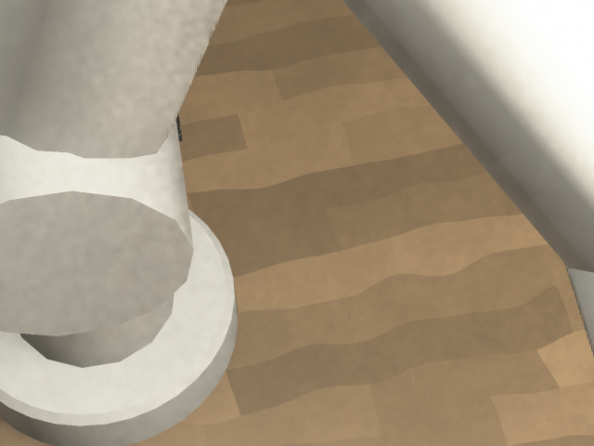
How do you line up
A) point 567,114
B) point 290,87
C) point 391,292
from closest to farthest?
point 567,114, point 391,292, point 290,87

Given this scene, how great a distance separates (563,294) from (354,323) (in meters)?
0.113

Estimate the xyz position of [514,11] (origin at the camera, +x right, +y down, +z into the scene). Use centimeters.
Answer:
(5.9, -5.8, 38.7)

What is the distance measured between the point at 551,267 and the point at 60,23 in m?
0.350

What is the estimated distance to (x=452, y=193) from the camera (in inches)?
31.10

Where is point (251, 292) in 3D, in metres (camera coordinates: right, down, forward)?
(-0.024, 0.037, 0.757)

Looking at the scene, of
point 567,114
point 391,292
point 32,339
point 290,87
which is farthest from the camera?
point 290,87

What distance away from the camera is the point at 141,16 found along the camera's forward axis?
49.8 cm

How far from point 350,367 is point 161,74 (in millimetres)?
252

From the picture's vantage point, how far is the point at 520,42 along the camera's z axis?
38.9 centimetres

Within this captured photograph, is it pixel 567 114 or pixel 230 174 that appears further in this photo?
pixel 230 174

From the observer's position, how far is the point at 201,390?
0.708 meters

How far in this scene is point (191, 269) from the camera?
2.378 ft

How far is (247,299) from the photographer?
2.476ft

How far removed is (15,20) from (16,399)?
0.229m

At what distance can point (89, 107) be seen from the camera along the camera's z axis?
535mm

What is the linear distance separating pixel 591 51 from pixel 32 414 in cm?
38.9

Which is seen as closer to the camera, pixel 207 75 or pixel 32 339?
pixel 32 339

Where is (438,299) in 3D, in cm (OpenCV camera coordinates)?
(7.5, 4.1, 75.2)

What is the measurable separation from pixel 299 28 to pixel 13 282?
32.8 cm

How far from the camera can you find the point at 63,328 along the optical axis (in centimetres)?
62.8

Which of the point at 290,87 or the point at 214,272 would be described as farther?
the point at 290,87

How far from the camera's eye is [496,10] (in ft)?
1.276
